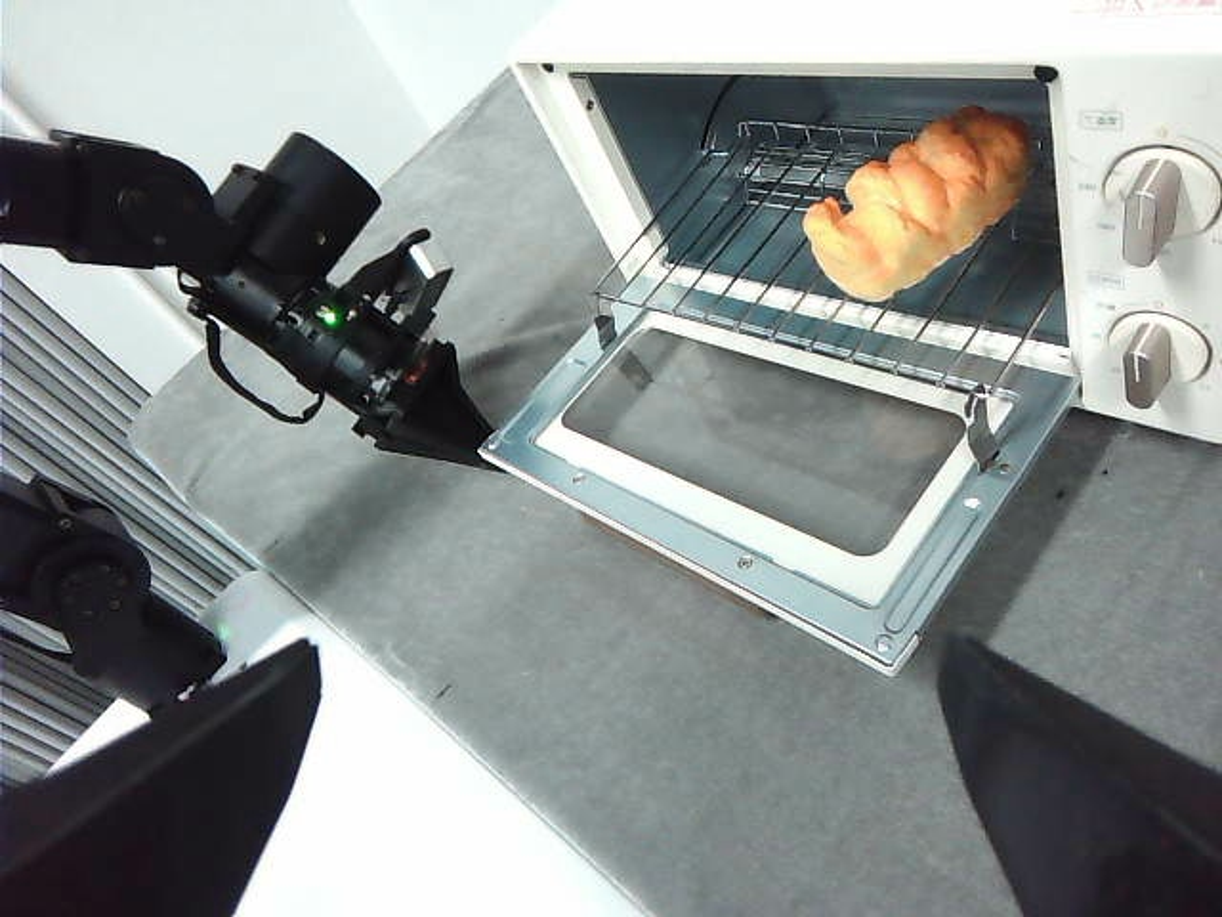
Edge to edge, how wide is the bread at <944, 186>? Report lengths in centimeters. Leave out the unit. 5.5
